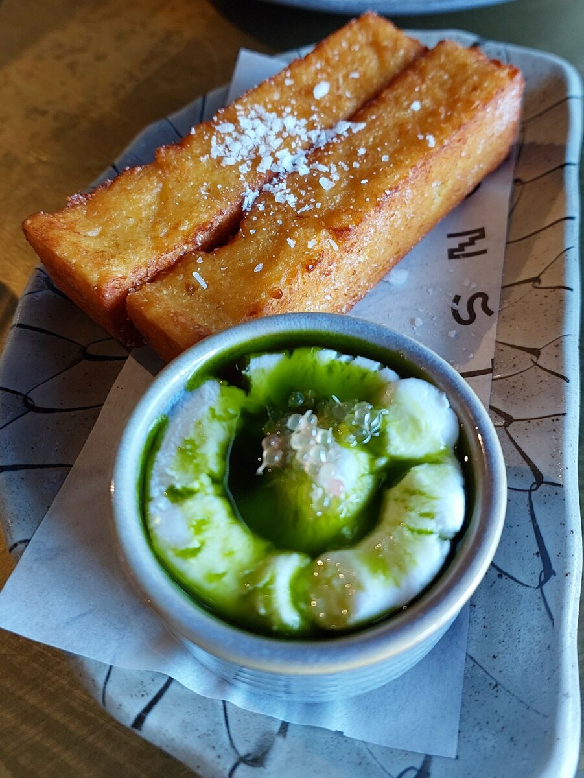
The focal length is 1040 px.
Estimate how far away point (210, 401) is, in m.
0.210
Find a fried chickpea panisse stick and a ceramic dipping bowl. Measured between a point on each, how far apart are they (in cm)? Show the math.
Fried chickpea panisse stick: pixel (210, 172), depth ~ 27.2 cm
Ceramic dipping bowl: pixel (337, 649), depth ~ 18.0 cm
Offset in the image plane ~ 10.7 cm
Depth offset = 27.2 - 18.0 = 9.2 cm
Total distance = sqrt(offset in the image plane**2 + depth offset**2) = sqrt(10.7**2 + 9.2**2) = 14.1 cm
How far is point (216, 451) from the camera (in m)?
0.204
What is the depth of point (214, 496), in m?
0.199
